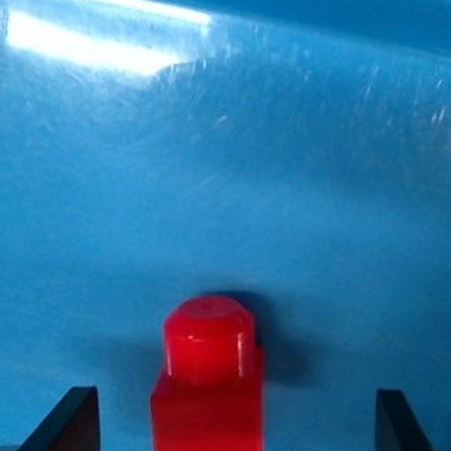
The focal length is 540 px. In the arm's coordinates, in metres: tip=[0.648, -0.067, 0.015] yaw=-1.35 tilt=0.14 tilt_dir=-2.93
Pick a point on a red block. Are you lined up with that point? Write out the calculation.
Red block: pixel (206, 442)
Going straight down, the gripper lands at: (236, 427)
Offset right in the image ≈ -0.007 m
Offset up in the image ≈ 0.007 m, ignoring height (the point only appears below the landing spot because of the viewpoint)
Image right, in the arm's axes = (cos(yaw), sin(yaw)) = (cos(-1.35), sin(-1.35)) = (0.219, -0.976)
Image up, in the arm's axes = (-sin(yaw), cos(yaw)) = (0.976, 0.219)
Move = offset right × image right + offset up × image up = -0.007 × (0.219, -0.976) + 0.007 × (0.976, 0.219) = (0.005, 0.008) m
Target = tip + move = (0.648, -0.067) + (0.005, 0.008) = (0.653, -0.059) m
Length of the move = √(0.005² + 0.008²) = 0.009 m
Lined up (within 0.02 m)? 0.009 < 0.02, so yes
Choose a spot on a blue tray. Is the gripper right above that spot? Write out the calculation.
Blue tray: pixel (240, 165)
Going straight down, the gripper lands at: (236, 427)
Offset right in the image ≈ 0.003 m
Offset up in the image ≈ 0.079 m
Image right, in the arm's axes = (cos(yaw), sin(yaw)) = (cos(-1.35), sin(-1.35)) = (0.219, -0.976)
Image up, in the arm's axes = (-sin(yaw), cos(yaw)) = (0.976, 0.219)
Move = offset right × image right + offset up × image up = 0.003 × (0.219, -0.976) + 0.079 × (0.976, 0.219) = (0.078, 0.014) m
Target = tip + move = (0.648, -0.067) + (0.078, 0.014) = (0.726, -0.053) m
Length of the move = √(0.078² + 0.014²) = 0.079 m
Lined up (within 0.02 m)? 0.079 ≥ 0.02, so no
